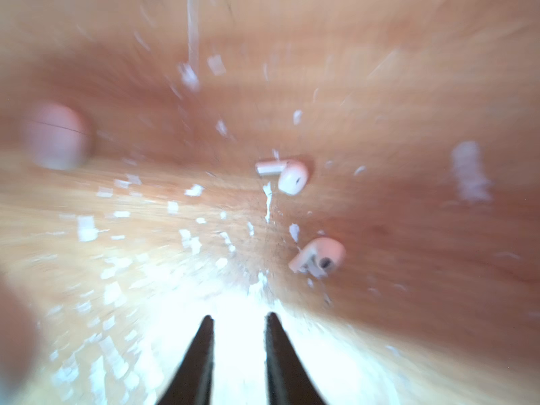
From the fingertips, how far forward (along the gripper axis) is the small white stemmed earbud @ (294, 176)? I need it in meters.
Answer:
0.063 m in the pointing direction.
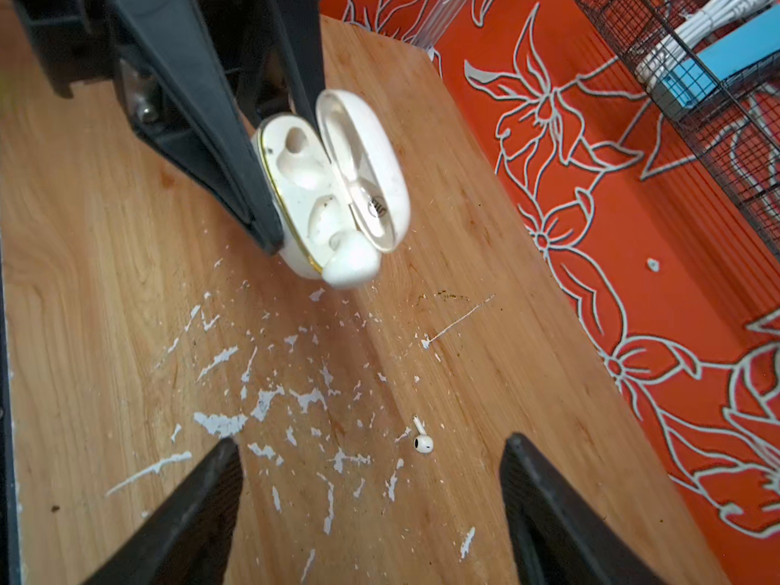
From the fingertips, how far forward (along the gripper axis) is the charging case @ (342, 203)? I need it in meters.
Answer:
0.055 m in the pointing direction.
